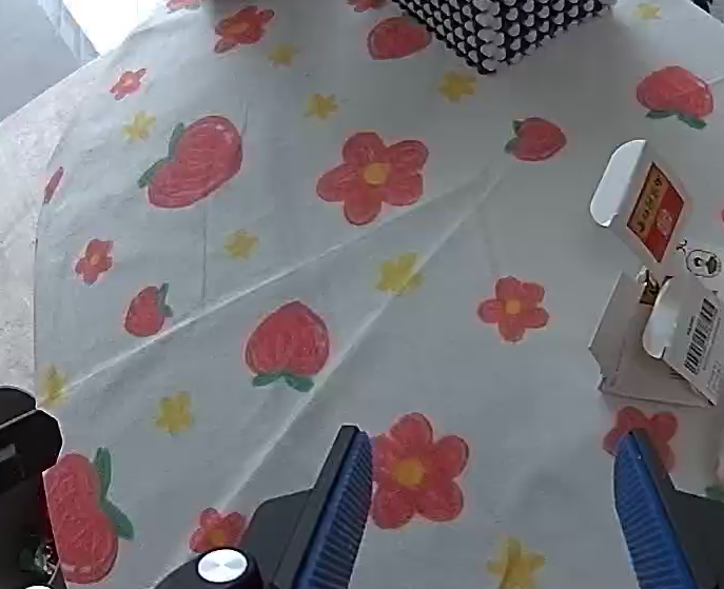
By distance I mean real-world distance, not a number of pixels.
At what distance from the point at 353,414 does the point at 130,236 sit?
209 millimetres

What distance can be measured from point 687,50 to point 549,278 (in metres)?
0.20

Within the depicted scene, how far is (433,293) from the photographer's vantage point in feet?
1.11

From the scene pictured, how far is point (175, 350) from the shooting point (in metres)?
0.37

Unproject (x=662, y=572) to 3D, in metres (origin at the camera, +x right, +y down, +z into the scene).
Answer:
(0.042, 0.041, 0.081)

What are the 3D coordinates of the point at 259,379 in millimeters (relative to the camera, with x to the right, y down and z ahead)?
(-56, 45, 346)

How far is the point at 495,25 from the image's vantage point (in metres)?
0.36

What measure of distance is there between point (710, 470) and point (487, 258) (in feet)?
0.52

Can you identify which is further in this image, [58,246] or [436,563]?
[58,246]

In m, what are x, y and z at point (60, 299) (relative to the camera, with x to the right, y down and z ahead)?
(-0.212, 0.004, 0.418)

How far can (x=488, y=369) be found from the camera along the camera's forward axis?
312 mm

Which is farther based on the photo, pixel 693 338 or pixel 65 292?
pixel 65 292

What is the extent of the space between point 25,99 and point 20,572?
1.11 meters

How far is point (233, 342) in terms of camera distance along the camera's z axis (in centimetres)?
36.2

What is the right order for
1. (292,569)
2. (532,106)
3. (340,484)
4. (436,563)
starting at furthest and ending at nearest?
(532,106) > (436,563) > (340,484) > (292,569)

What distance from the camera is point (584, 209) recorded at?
336mm

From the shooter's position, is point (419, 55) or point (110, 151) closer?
point (419, 55)

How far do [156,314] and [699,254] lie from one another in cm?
31.3

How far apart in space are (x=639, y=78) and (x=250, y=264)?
266 millimetres

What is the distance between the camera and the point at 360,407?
32.3cm

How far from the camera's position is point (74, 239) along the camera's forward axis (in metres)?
0.44

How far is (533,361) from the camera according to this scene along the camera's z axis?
0.31 meters

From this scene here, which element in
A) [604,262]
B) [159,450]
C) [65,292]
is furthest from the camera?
[65,292]
